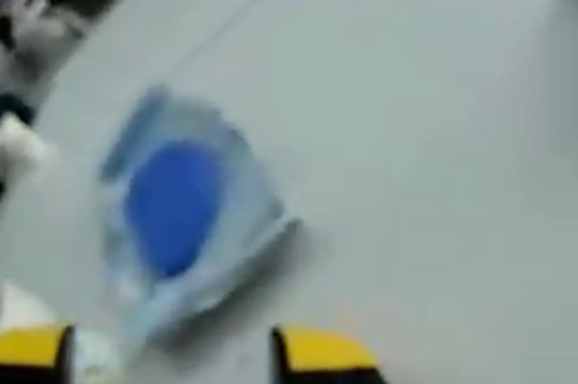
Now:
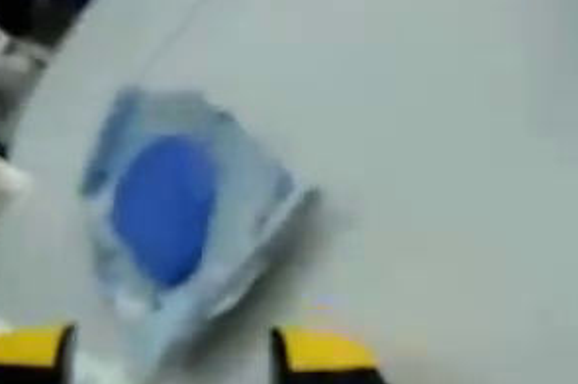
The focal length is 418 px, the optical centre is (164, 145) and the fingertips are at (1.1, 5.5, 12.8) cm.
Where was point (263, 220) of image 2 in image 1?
[255, 235]
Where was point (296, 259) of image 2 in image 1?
[278, 274]
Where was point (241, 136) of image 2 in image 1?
[249, 156]
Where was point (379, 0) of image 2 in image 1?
[392, 52]
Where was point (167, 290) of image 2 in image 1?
[164, 280]
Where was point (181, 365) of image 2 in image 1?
[165, 348]
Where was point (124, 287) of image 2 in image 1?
[127, 272]
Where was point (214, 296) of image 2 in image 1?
[201, 294]
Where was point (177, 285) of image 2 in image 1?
[173, 277]
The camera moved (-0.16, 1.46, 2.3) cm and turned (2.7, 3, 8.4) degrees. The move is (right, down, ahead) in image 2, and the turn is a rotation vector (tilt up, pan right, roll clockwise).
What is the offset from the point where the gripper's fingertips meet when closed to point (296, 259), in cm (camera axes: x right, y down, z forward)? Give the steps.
Match in image 1: (278, 274)
Lens distortion: small
Corrected for the turn = (278, 274) rotated by (-2.7, -3, -8.4) degrees = (275, 277)
Disparity in x = 275 - 296 = -21 px
Pixels from centre = 275 - 164 = 111 px
Depth = (focal length * move right - pixels from centre * move ahead) / disparity = (418 * (-0.16) - 111 * 2.3) / (-21) = (-66.88 - 255.3) / (-21) = -322.18 / (-21) = 15.3 cm
Right of the camera ~ 5.1 cm
Down from the camera ~ 4.5 cm
Offset = (right, down, depth) - fingertips = (5.1, 4.5, 15.3) - (1.1, 5.5, 12.8) = (4.0, -1.0, 2.5) cm
Would the fingertips close on that exact spot? no
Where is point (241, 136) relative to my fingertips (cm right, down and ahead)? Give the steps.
Match in image 1: (249, 156)
Lens distortion: small
Corrected for the turn = (249, 156) rotated by (-2.7, -3, -8.4) degrees = (229, 165)
Disparity in y = 165 - 136 = 29 px
Pixels from centre = 165 - 145 = 20 px
Depth = (focal length * move down - pixels from centre * move ahead) / disparity = (418 * 1.46 - 20 * 2.3) / 29 = (610.28 - 46) / 29 = 564.28 / 29 = 19.5 cm
Right of the camera = (x - centre x) * depth / focal length = (241 - 164) * 19.5 / 418 = 3.6 cm
Down from the camera = (y - centre y) * depth / focal length = (136 - 145) * 19.5 / 418 = -0.4 cm
Offset = (right, down, depth) - fingertips = (3.6, -0.4, 19.5) - (1.1, 5.5, 12.8) = (2.5, -5.9, 6.7) cm
Would the fingertips close on that exact spot? no
